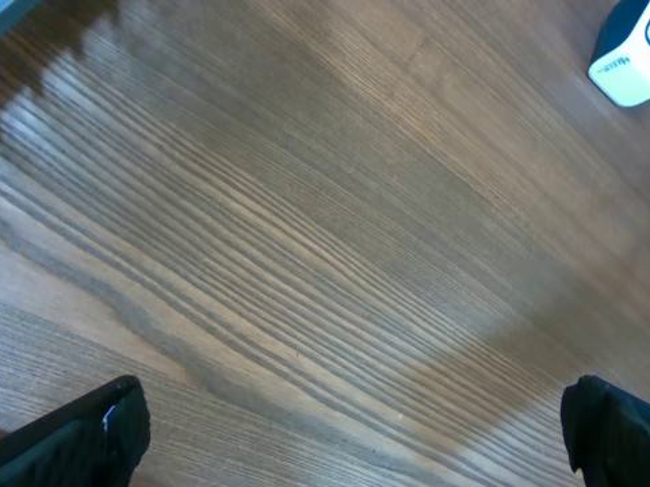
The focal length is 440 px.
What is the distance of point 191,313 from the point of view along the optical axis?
1.042ft

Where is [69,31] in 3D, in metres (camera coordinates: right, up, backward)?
(-0.168, 0.141, -0.304)

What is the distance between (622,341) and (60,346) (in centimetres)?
56.1

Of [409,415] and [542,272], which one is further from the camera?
[542,272]

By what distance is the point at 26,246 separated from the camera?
286 millimetres

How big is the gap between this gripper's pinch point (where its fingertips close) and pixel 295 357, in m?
0.256

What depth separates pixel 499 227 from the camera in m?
0.433

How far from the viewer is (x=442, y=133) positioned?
1.366 feet

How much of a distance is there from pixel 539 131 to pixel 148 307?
16.81 inches

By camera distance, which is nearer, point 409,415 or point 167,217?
point 167,217

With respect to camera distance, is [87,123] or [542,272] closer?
[87,123]

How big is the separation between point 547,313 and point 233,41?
0.399 meters

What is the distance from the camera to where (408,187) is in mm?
395

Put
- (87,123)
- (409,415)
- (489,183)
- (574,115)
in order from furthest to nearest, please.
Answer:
(574,115) → (489,183) → (409,415) → (87,123)

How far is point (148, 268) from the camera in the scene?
31.0 centimetres

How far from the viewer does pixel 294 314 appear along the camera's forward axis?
34.5 cm

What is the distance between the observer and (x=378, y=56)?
15.58 inches

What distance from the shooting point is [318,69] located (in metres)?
0.372

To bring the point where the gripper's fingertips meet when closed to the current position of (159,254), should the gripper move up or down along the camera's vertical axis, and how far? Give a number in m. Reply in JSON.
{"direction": "up", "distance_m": 0.026}

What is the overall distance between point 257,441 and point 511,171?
352mm

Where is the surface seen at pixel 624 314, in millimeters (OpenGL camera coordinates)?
(363, -86, -499)

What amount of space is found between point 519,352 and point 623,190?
0.875 ft

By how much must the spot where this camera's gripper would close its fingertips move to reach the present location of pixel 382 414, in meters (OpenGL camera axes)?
(0.042, -0.110, -0.271)

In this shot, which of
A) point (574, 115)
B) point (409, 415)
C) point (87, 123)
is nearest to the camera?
point (87, 123)

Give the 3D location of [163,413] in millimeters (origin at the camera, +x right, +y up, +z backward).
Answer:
(-108, -115, -305)

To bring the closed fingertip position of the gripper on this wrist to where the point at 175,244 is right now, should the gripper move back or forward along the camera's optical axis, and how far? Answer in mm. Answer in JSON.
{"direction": "forward", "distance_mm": 223}
